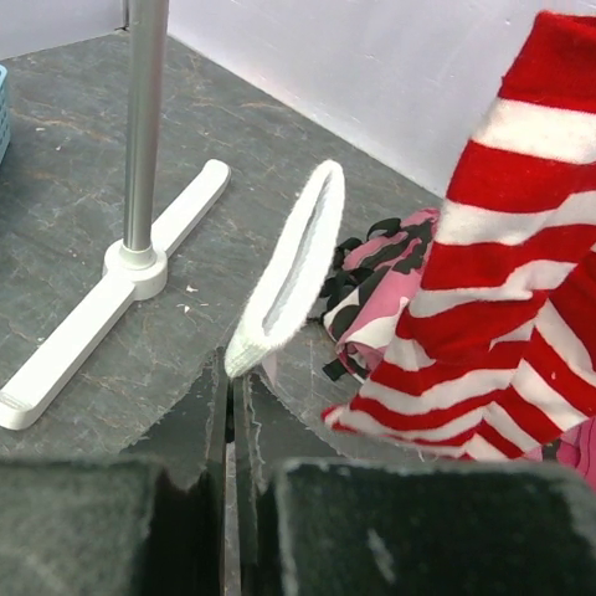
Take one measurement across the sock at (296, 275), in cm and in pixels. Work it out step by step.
Actual size: about 1.3 cm
Opposite edges: (269, 263), (319, 286)
Apparent size = sqrt((319 - 269)^2 + (286 - 263)^2) = 55 px
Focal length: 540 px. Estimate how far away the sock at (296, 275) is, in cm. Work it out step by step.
Distance = focal length * actual size / apparent size = 540 * 1.3 / 55 = 12.8 cm
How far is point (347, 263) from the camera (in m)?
0.54
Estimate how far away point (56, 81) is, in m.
0.73
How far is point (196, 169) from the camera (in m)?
0.64
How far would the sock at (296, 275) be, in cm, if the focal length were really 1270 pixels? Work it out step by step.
Distance = focal length * actual size / apparent size = 1270 * 1.3 / 55 = 30.0 cm
